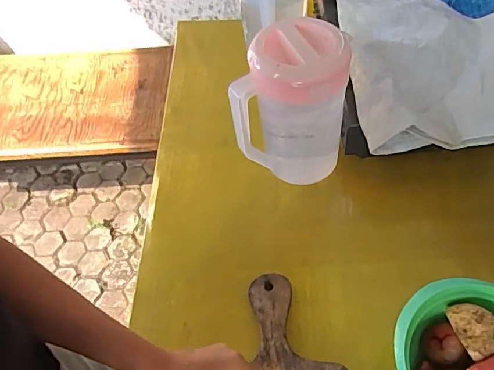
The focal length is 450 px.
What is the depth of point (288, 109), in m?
0.575
